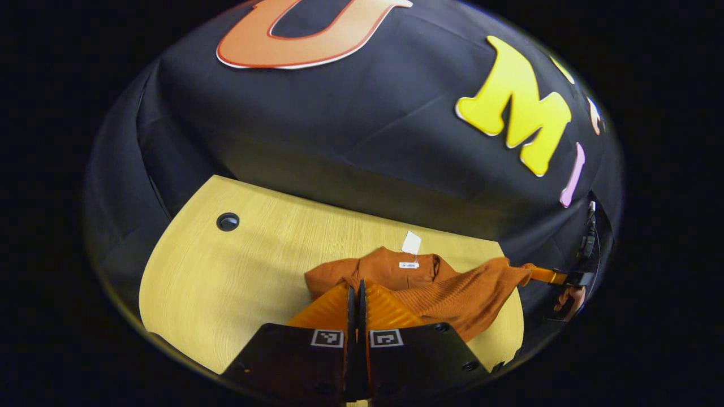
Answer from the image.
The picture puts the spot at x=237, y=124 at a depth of 229 mm.
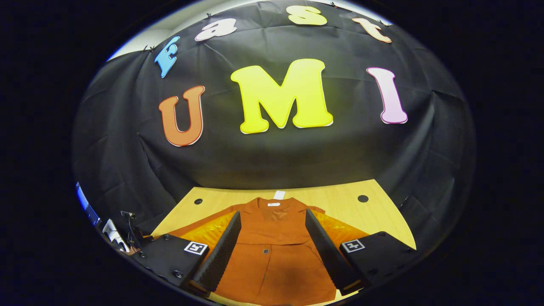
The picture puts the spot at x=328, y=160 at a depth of 549 mm.
